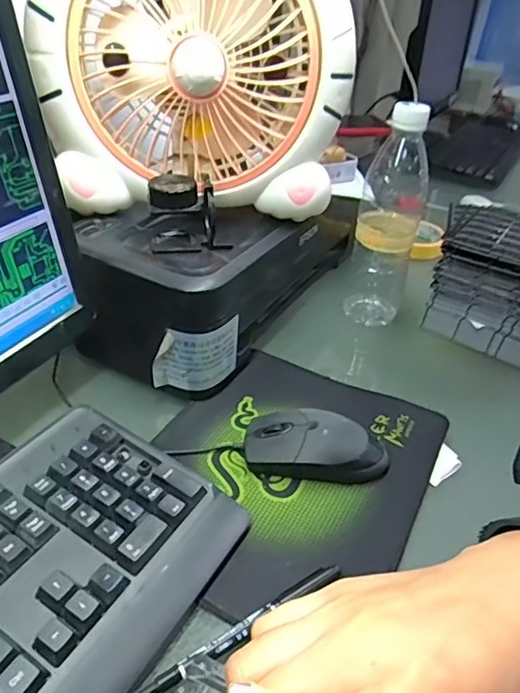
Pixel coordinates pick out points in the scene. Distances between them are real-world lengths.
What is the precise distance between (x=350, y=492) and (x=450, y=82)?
118.8cm

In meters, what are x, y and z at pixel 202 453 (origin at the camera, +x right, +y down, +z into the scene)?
(-0.046, 0.087, 0.432)

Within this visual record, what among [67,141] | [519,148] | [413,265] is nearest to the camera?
[67,141]

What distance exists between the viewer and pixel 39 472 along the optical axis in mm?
358

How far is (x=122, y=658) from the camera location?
293 mm

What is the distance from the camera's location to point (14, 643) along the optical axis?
280mm

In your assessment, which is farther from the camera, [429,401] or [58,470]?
[429,401]

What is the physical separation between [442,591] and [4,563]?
245 millimetres

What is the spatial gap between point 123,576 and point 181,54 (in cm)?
36.6

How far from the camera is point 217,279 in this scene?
16.94 inches

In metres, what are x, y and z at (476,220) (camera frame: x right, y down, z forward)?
(0.243, -0.141, 0.603)

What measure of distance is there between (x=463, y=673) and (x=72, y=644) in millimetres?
210

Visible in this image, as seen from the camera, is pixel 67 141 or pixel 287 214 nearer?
pixel 67 141

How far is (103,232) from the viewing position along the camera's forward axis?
1.510 feet

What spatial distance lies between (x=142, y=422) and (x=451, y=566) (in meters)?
0.351

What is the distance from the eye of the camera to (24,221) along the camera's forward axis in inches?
14.83

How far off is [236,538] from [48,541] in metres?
0.119

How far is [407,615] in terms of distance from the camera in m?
0.181

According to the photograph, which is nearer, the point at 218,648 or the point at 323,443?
the point at 218,648

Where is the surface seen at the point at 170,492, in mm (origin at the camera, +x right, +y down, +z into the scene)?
(-61, 99, 364)

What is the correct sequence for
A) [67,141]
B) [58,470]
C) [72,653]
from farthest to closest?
[67,141], [58,470], [72,653]

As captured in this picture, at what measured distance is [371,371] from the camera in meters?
0.684

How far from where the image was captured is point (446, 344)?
60.5 cm
